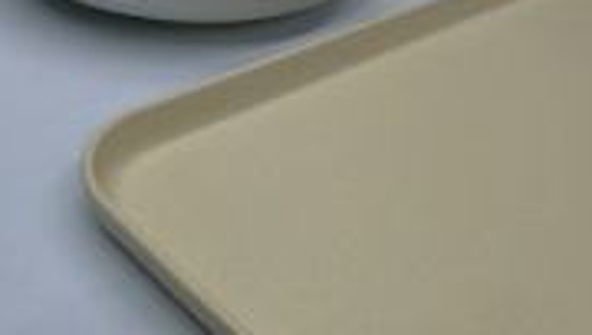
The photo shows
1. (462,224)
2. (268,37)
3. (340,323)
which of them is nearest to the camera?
(340,323)

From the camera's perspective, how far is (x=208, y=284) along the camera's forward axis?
173 mm

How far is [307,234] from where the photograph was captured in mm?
192

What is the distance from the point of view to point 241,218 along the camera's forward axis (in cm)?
19.4

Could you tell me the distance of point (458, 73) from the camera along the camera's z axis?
11.00 inches

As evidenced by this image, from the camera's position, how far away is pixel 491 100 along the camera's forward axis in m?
0.27

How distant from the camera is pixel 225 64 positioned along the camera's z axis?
0.27 meters

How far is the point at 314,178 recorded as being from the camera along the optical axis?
0.700ft

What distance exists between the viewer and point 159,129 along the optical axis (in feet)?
0.71

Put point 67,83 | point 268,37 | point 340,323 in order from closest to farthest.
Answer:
point 340,323
point 67,83
point 268,37

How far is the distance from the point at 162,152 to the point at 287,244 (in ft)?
0.17

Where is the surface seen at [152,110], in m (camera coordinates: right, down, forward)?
(-0.044, -0.017, 0.213)

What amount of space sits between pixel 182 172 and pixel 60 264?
0.05 metres

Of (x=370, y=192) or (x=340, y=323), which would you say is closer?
(x=340, y=323)

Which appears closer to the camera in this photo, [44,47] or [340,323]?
[340,323]

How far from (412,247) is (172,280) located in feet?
0.22

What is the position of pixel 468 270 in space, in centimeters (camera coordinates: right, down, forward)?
(4.4, 2.7, 18.9)

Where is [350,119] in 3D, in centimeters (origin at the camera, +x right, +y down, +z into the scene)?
(1.8, -1.6, 24.2)

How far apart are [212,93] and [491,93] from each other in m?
0.11

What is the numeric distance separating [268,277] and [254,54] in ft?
0.41

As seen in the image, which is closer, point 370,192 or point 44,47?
point 370,192

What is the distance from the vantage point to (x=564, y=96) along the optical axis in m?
0.27

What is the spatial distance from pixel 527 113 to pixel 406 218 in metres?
0.08
